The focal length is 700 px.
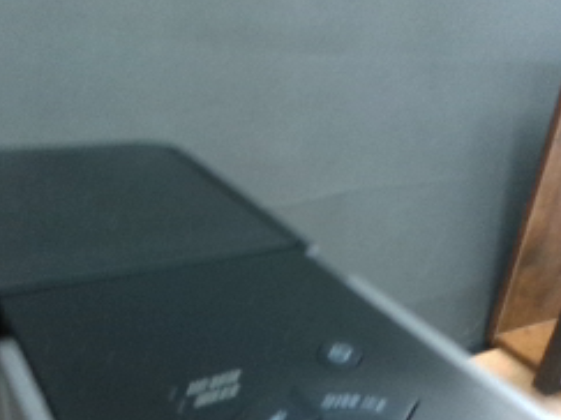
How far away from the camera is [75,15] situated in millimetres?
465

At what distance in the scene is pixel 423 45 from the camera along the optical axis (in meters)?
0.659

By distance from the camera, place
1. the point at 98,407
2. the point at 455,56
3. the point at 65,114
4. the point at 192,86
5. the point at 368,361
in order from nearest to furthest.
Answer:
the point at 98,407
the point at 368,361
the point at 65,114
the point at 192,86
the point at 455,56

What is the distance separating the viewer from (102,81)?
490 mm

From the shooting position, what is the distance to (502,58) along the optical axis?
2.366ft

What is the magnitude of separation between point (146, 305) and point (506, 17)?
60.2 cm

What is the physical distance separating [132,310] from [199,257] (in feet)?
0.139

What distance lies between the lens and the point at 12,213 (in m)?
0.252

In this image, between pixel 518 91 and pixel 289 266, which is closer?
pixel 289 266

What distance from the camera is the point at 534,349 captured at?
801 mm

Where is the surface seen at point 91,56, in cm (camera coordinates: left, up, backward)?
(12.8, 10.4, -48.0)

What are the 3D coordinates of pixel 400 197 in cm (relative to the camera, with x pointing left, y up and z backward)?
(-11.8, 1.2, -70.2)

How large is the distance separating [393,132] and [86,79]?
0.306 meters

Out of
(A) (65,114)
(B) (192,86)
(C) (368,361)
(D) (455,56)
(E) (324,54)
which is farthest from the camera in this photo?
(D) (455,56)

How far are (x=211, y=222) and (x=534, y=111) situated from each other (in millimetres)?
597

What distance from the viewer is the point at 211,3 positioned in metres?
0.526

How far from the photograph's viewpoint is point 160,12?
0.505m

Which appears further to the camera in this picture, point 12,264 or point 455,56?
point 455,56

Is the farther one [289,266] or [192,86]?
[192,86]

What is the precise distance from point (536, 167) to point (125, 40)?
1.669 feet

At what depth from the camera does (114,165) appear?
31.3 cm

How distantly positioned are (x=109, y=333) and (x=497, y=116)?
631 millimetres

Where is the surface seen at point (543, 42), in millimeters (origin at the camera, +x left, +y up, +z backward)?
(-271, 172, -747)
